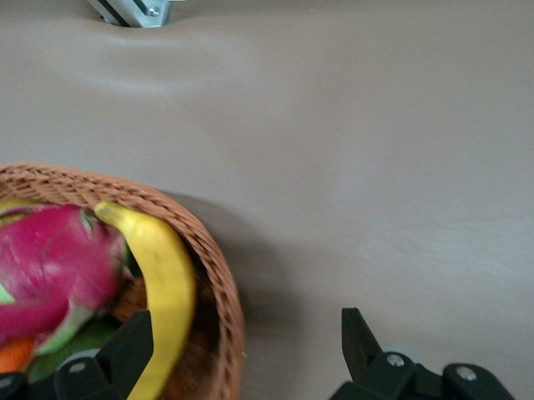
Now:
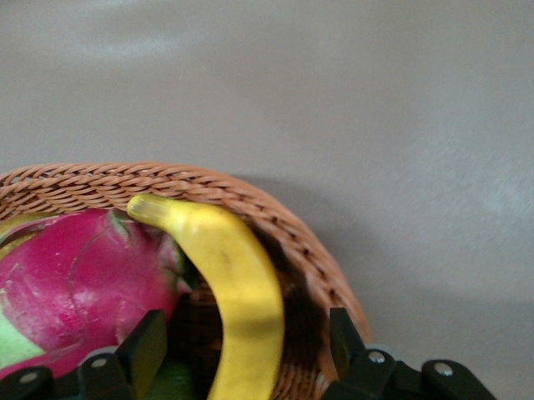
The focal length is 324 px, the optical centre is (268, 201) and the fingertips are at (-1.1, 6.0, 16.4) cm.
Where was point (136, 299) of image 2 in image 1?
[88, 276]
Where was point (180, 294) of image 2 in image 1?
[124, 279]
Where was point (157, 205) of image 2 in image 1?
[116, 211]
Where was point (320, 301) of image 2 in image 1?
[215, 299]
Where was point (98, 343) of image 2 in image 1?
[55, 303]
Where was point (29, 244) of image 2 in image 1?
[18, 223]
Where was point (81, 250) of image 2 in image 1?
[55, 234]
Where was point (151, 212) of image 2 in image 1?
[111, 216]
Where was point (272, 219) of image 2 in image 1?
[194, 236]
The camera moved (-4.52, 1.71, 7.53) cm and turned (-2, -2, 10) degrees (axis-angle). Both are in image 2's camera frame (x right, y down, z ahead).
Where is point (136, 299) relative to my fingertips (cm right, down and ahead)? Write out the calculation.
Same point in image 1: (88, 276)
Lens distortion: small
Corrected for the turn = (88, 276) rotated by (2, 2, -10) degrees = (118, 291)
Parallax in x = 118 - 136 = -18 px
Pixels from centre = 118 - 268 = -150 px
Depth = (focal length * move right - pixels from centre * move ahead) / parallax = (324 * (-4.52) - (-150) * 7.53) / (-18) = (-1464.48 - (-1129.5)) / (-18) = -334.98 / (-18) = 18.6 cm
Right of the camera ~ -7.7 cm
Down from the camera ~ 5.7 cm
From the fingertips = (right, down, depth) - fingertips = (-7.7, 5.7, 18.6) - (-1.1, 6.0, 16.4) = (-6.6, -0.3, 2.2) cm
If I closed now, would that point be between the fingertips? no
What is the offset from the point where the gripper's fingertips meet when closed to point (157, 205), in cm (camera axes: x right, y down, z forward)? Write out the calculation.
Same point in image 1: (116, 211)
Lens distortion: small
Corrected for the turn = (116, 211) rotated by (2, 2, -10) degrees = (133, 224)
Parallax in x = 133 - 157 = -24 px
Pixels from centre = 133 - 268 = -135 px
Depth = (focal length * move right - pixels from centre * move ahead) / parallax = (324 * (-4.52) - (-135) * 7.53) / (-24) = (-1464.48 - (-1016.55)) / (-24) = -447.93 / (-24) = 18.7 cm
Right of the camera = (x - centre x) * depth / focal length = (157 - 268) * 18.7 / 324 = -6.4 cm
Down from the camera = (y - centre y) * depth / focal length = (205 - 201) * 18.7 / 324 = 0.2 cm
From the fingertips = (right, down, depth) - fingertips = (-6.4, 0.2, 18.7) - (-1.1, 6.0, 16.4) = (-5.3, -5.8, 2.3) cm
If I closed now, would that point be between the fingertips? no
